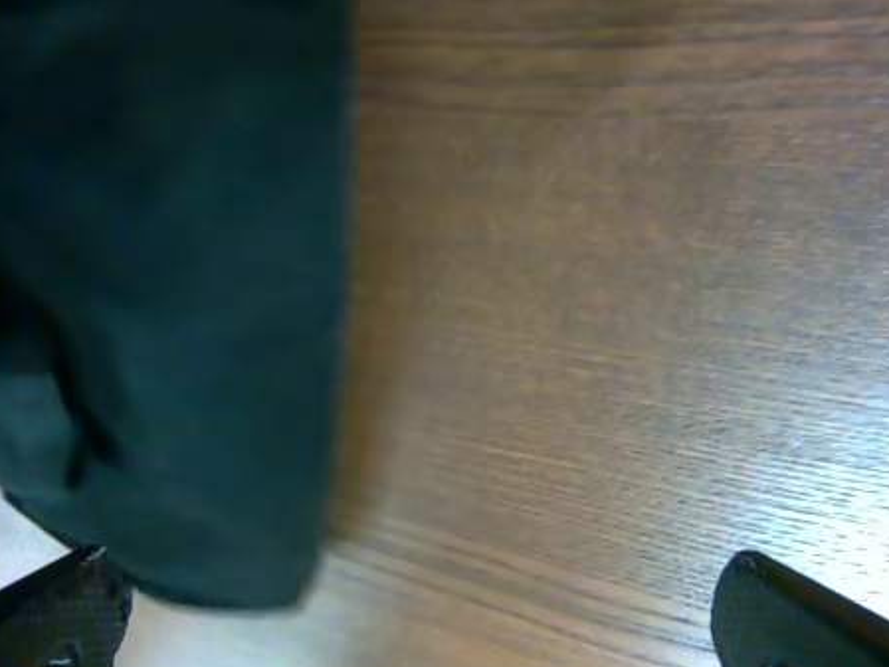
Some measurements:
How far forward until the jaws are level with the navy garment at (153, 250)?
0.107 meters.

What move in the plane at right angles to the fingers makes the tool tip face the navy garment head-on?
Left: 0.077 meters and up: 0.020 meters.

